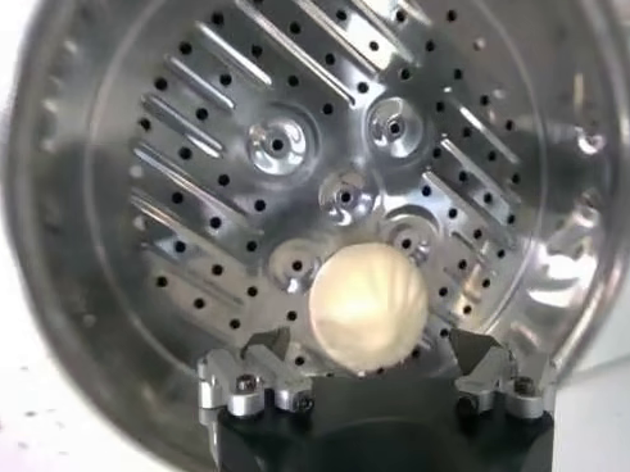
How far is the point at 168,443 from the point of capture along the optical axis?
19.5 cm

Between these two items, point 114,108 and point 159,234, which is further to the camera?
point 159,234

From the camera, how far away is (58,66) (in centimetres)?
16.6

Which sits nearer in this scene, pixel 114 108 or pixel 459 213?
pixel 114 108

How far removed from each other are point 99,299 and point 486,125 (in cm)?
24.4

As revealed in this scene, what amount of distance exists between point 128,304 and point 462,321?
0.209 metres

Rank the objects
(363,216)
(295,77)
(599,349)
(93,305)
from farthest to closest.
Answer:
1. (599,349)
2. (363,216)
3. (295,77)
4. (93,305)

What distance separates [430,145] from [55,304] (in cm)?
21.1

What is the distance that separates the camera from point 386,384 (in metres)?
0.162

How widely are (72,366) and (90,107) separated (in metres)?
0.116

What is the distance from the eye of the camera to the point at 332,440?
13.2 centimetres

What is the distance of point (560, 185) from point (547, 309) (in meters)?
0.081

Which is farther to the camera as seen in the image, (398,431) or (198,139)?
(198,139)

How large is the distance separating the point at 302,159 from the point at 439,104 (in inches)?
3.68

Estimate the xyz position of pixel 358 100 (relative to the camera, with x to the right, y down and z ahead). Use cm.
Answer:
(2.6, -7.9, 24.5)

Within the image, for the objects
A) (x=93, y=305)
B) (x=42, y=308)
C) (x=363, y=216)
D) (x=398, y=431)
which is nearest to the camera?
(x=398, y=431)

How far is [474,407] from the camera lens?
14.4 cm

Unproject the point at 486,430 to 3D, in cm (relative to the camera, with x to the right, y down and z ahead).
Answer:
(5.7, 6.4, 13.3)

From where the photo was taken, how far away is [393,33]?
0.789 feet

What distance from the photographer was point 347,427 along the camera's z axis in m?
0.138

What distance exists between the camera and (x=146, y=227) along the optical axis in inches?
9.48

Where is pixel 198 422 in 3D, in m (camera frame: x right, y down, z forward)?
(-0.057, 0.092, 0.212)

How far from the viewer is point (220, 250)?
25.1 cm
